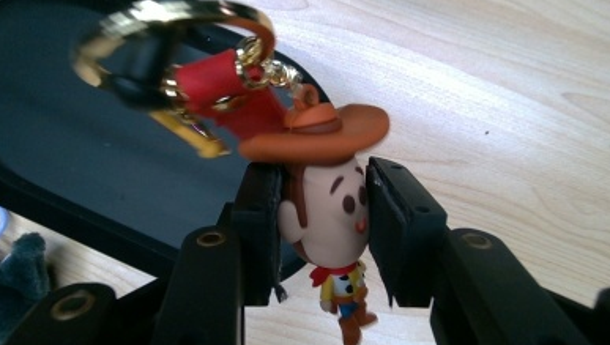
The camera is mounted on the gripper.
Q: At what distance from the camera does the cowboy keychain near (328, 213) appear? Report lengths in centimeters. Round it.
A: The cowboy keychain near (328, 213) sits about 9 centimeters away.
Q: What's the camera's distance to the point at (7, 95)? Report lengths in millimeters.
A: The point at (7, 95) sits about 238 millimeters away.
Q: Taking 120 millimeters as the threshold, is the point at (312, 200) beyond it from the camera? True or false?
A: False
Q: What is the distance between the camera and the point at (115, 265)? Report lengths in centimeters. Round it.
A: It's about 24 centimeters away.
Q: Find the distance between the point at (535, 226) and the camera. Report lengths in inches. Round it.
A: 9 inches from the camera.
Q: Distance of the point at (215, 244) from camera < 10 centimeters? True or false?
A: True
